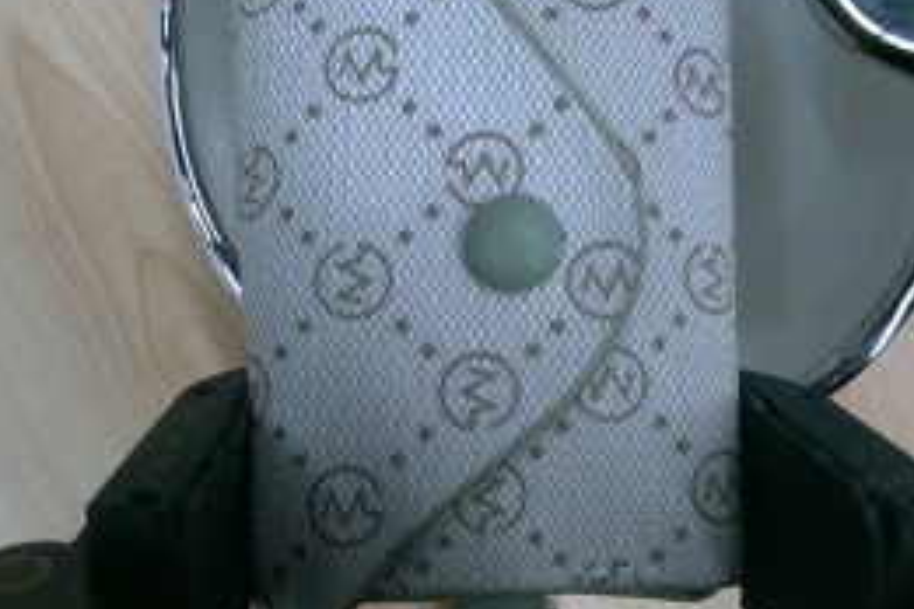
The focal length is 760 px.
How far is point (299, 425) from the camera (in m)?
0.08
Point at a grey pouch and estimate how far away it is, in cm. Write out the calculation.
Position in the image: (492, 281)
Endpoints: (245, 304), (732, 292)
Span in the image = √((732 − 245)² + (304 − 292)²) = 487 px
True span ≈ 5.5 cm
Depth = focal length × true span ÷ span in the image = 760 × 5.5 ÷ 487 = 8.6 cm
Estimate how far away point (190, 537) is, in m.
0.07
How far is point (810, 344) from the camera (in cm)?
12.0
